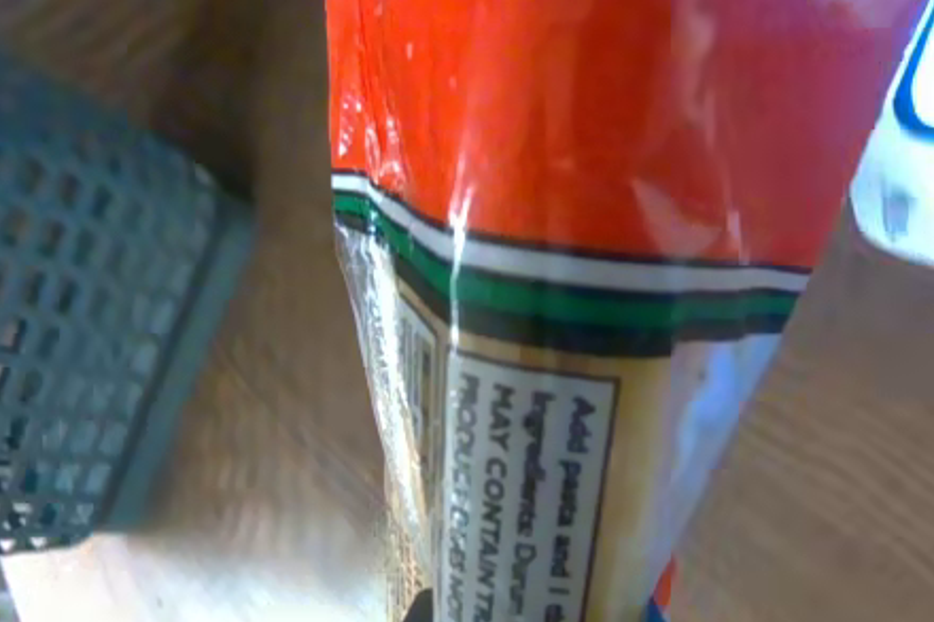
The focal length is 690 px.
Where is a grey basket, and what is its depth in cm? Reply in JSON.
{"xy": [52, 238], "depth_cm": 47.7}
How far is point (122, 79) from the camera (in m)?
0.771
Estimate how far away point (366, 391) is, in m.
0.468
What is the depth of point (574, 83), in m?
0.056
